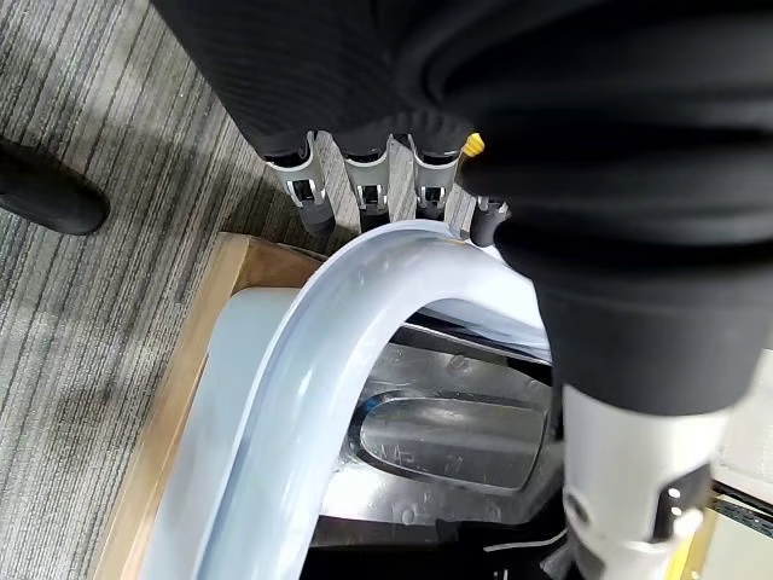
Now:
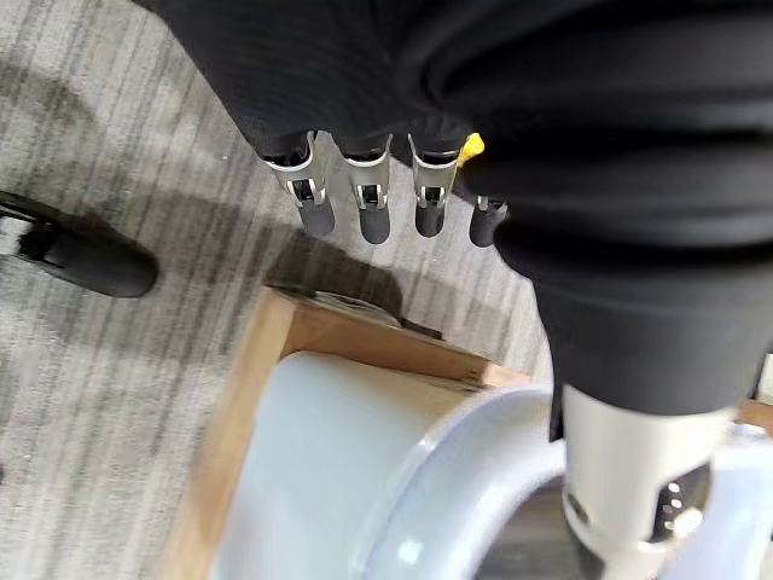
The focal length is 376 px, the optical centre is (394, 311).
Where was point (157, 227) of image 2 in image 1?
[107, 163]
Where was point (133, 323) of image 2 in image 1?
[81, 261]
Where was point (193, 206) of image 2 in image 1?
[147, 143]
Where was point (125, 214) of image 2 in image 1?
[72, 146]
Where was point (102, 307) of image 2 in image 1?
[47, 242]
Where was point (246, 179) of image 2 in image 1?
[204, 120]
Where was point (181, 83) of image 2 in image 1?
[136, 13]
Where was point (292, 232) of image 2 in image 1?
[253, 180]
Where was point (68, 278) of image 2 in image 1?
[11, 208]
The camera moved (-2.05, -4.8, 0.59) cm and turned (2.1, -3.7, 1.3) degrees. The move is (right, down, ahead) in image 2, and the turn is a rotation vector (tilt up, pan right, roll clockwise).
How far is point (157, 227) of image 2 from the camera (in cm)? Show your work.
Match in image 1: (107, 163)
Lens distortion: small
Corrected for the turn = (107, 163) rotated by (-2.1, 3.7, -1.3) degrees = (144, 191)
Shift in y = 191 - 227 = -36 px
Pixels from centre = 191 - 311 = -120 px
Depth = (focal length * move down - pixels from centre * move ahead) / shift = (376 * (-4.8) - (-120) * 0.59) / (-36) = (-1804.8 - (-70.8)) / (-36) = -1734 / (-36) = 48.2 cm
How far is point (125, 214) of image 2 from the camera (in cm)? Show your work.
Match in image 1: (72, 146)
Lens distortion: small
Corrected for the turn = (72, 146) rotated by (-2.1, 3.7, -1.3) degrees = (113, 177)
Shift in y = 177 - 214 = -37 px
Pixels from centre = 177 - 311 = -134 px
Depth = (focal length * move down - pixels from centre * move ahead) / shift = (376 * (-4.8) - (-134) * 0.59) / (-37) = (-1804.8 - (-79.06)) / (-37) = -1725.74 / (-37) = 46.6 cm
